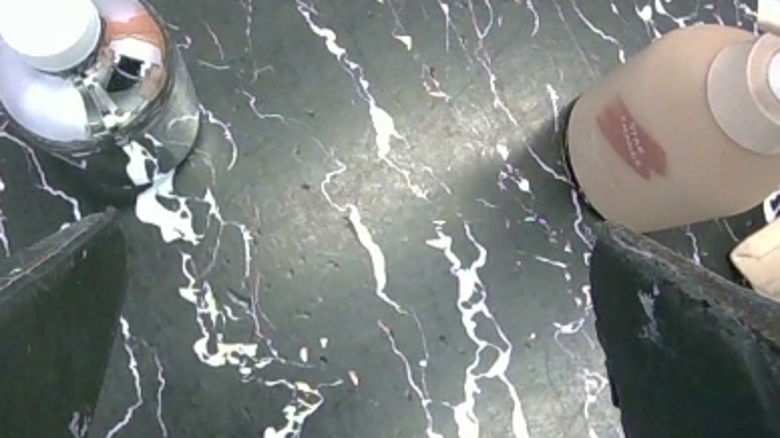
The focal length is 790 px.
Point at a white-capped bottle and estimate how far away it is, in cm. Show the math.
Position in the image: (89, 77)
Endpoints: (44, 149), (144, 1)
Span in the image = sqrt((144 - 44)^2 + (149 - 1)^2) = 179 px
Actual span ≈ 7.2 cm
Distance from the camera = focal length * actual span / span in the image = 790 * 7.2 / 179 = 31.8 cm
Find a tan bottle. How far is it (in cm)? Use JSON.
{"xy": [696, 127], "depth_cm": 31.1}
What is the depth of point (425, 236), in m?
0.43
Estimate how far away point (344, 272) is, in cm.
42.0
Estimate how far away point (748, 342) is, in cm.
8.8
